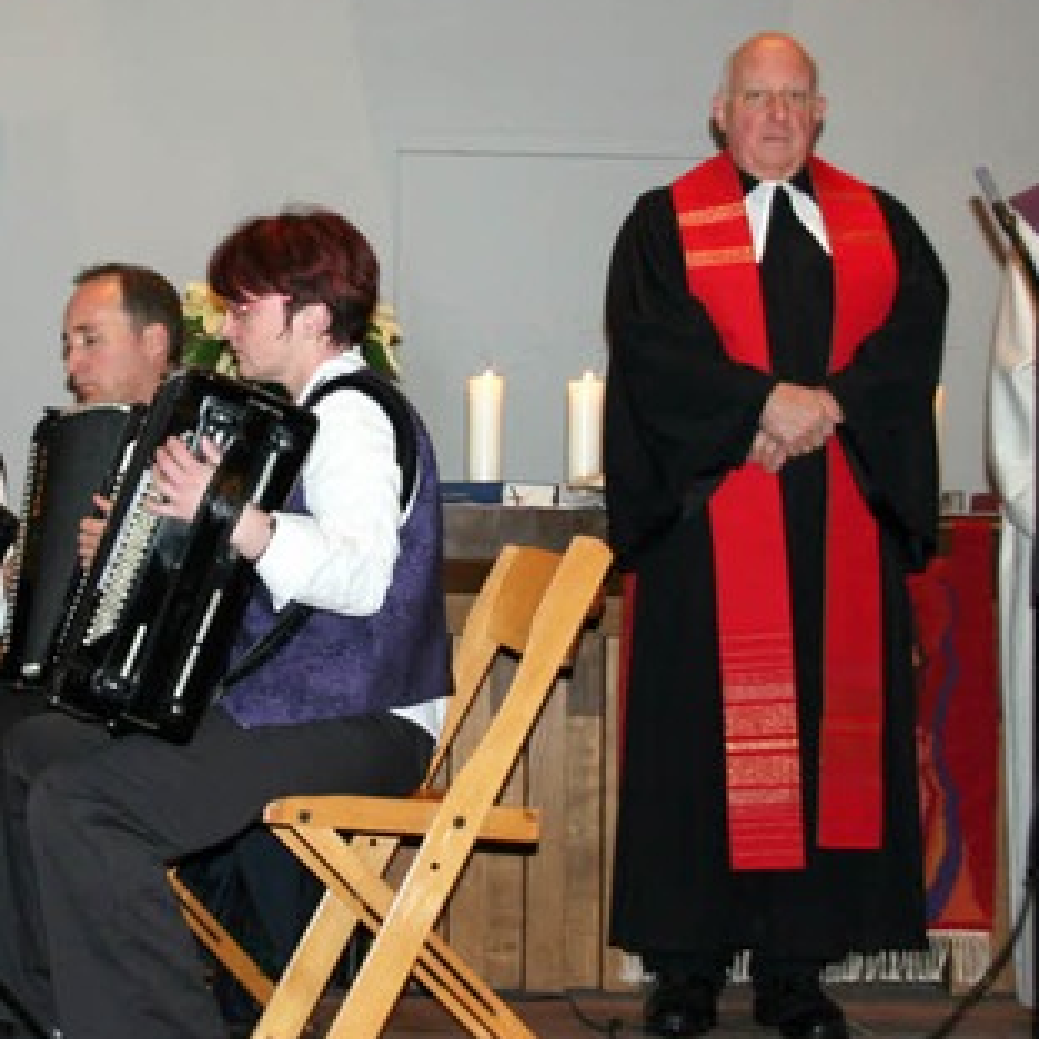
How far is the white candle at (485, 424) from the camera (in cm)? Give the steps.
Edges: (485, 368), (485, 482)
True size ≈ 29.8 cm
Apparent size = 482 − 368 = 114 px
Focal length ≈ 2440 px
Distance = focal length × true size ÷ apparent size = 2440 × 29.8 ÷ 114 = 637.8 cm
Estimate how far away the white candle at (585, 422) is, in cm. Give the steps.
Edges: (585, 370), (585, 486)
True size ≈ 29.6 cm
Apparent size = 486 − 370 = 116 px
Distance = focal length × true size ÷ apparent size = 2440 × 29.6 ÷ 116 = 622.6 cm
